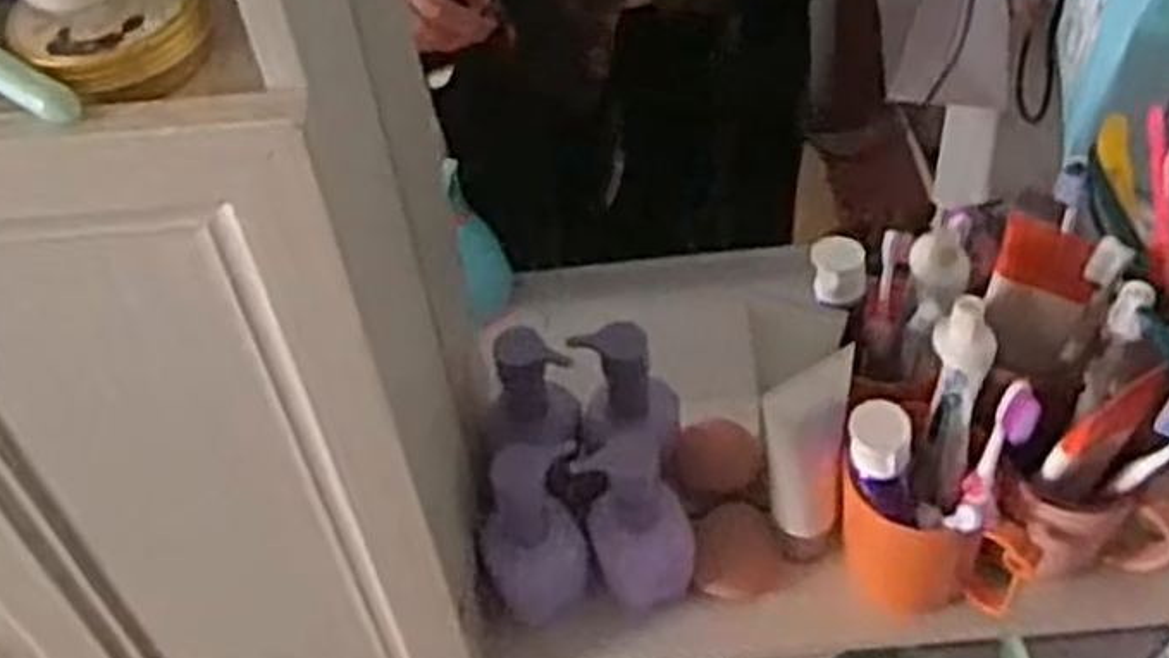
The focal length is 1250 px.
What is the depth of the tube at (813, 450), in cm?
69.4
